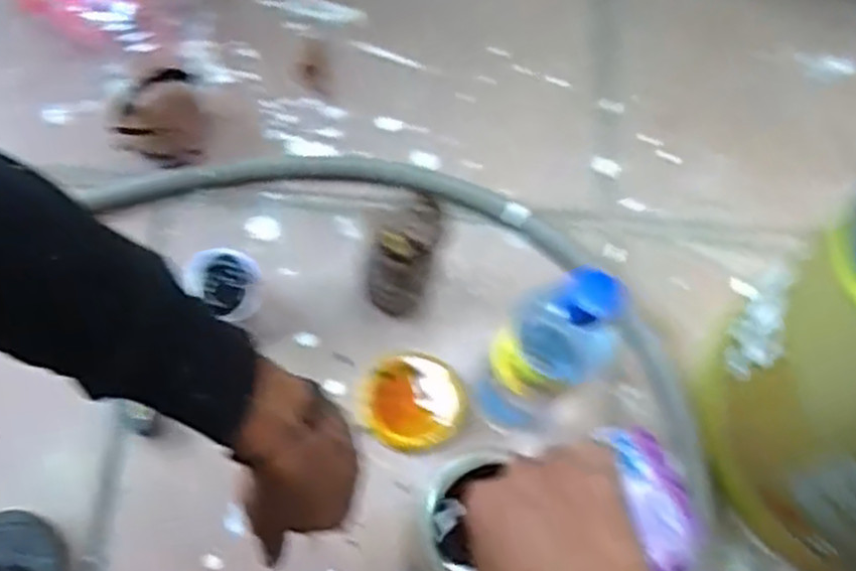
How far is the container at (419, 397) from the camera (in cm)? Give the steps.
Edge pixels: (358, 402), (467, 402)
Physical size ≈ 9.1 cm
Apparent size = 467 - 358 = 109 px
Focal length ≈ 800 px
Depth = focal length × physical size / apparent size = 800 × 9.1 / 109 = 66.8 cm
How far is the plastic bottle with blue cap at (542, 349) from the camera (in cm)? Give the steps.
Edge pixels: (481, 412), (620, 281)
Physical size ≈ 13.8 cm
Apparent size = √((620 - 481)² + (412 - 281)²) = 191 px
Depth = focal length × physical size / apparent size = 800 × 13.8 / 191 = 57.8 cm
